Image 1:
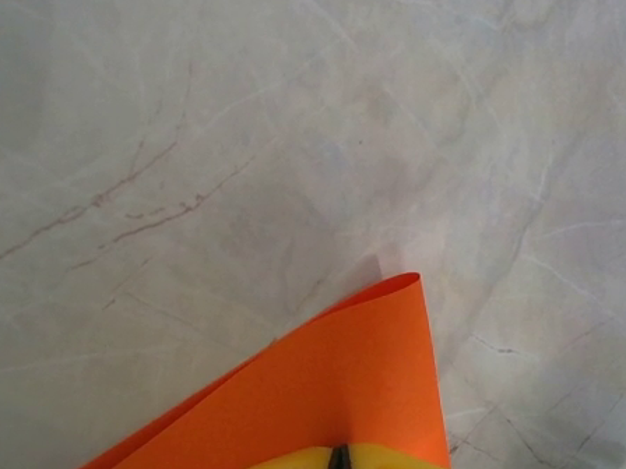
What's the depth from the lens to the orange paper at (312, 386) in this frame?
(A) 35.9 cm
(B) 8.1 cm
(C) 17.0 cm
B
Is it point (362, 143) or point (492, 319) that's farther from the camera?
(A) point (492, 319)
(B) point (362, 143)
A
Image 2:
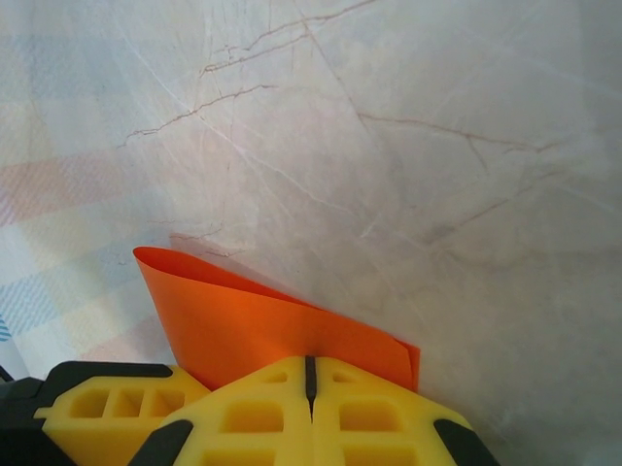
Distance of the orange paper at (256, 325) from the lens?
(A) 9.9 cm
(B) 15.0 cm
A
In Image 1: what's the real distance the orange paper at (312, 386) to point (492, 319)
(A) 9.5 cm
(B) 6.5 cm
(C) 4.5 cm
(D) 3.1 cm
C
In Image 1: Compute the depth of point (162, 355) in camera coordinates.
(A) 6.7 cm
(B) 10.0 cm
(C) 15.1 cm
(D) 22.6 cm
A
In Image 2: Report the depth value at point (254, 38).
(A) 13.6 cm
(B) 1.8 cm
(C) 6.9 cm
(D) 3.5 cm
C
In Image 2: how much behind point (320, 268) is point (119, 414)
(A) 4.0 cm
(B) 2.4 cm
A
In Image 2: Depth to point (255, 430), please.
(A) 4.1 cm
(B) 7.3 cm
B
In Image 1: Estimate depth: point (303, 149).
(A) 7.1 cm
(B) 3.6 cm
A
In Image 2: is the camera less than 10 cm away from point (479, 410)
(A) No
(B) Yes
B
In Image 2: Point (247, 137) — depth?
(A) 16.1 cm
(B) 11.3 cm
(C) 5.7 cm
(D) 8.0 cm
D
